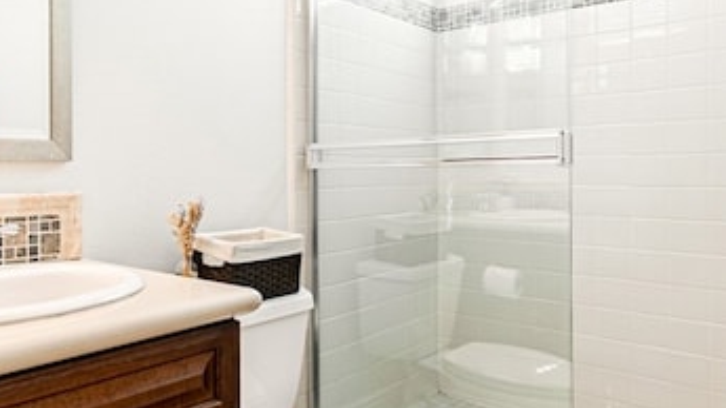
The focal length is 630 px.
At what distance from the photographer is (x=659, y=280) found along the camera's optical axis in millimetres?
2346

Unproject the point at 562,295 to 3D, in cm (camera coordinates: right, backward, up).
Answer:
(51, -174, -23)

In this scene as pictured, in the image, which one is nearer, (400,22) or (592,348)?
(400,22)

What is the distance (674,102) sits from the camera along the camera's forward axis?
2282 mm

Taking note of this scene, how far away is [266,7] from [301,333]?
3.22 ft

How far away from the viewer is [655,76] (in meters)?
2.31

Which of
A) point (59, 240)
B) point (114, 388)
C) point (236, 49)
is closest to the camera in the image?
point (114, 388)

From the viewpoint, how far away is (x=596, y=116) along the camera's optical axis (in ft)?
7.94

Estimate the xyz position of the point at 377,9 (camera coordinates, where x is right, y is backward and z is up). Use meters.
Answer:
(0.04, -2.05, 0.64)

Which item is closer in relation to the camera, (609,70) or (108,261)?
(108,261)

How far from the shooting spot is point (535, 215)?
1774mm

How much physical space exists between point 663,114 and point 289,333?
5.11ft

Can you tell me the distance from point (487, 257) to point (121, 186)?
41.6 inches

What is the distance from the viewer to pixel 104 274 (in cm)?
116

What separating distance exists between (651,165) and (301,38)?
1.29 metres

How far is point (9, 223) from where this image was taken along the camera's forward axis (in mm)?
1214

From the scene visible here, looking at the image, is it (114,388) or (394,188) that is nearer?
(114,388)

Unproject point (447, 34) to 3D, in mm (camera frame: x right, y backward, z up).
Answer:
(246, -1933, 515)

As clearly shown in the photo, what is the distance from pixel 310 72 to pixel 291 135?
0.23 m

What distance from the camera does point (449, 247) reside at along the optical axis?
2010mm

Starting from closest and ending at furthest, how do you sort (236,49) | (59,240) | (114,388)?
(114,388) < (59,240) < (236,49)

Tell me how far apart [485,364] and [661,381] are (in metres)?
0.74

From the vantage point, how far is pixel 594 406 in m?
2.45
